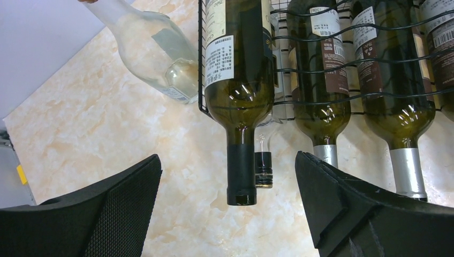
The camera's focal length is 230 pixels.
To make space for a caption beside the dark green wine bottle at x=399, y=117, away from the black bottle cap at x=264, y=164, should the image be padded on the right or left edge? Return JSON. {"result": "right"}
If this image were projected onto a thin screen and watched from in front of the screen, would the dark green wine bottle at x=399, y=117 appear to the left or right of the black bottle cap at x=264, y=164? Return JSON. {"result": "right"}
